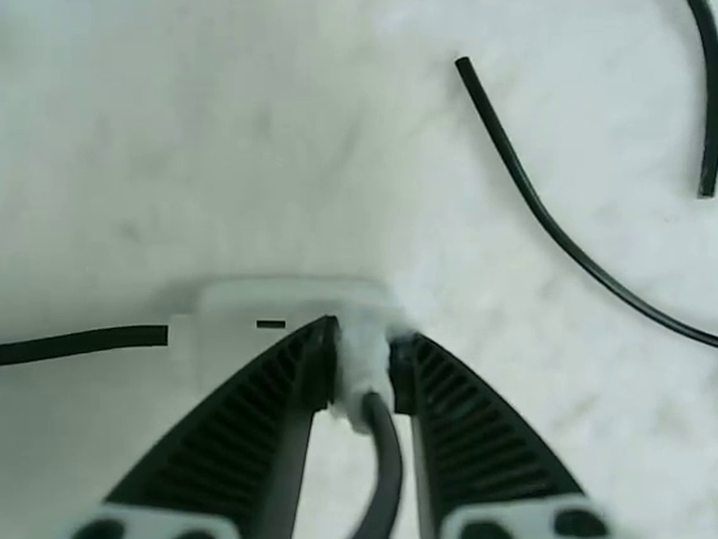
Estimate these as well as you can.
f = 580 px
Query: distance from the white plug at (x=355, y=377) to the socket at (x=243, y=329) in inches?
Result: 1.8 inches
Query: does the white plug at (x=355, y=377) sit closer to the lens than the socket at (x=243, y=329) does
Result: Yep
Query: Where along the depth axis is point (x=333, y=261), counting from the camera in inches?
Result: 6.4 inches
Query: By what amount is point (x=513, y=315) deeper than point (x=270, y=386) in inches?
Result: 2.2 inches
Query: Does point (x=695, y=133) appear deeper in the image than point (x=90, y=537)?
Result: Yep
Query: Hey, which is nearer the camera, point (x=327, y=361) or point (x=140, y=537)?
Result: Point (x=140, y=537)
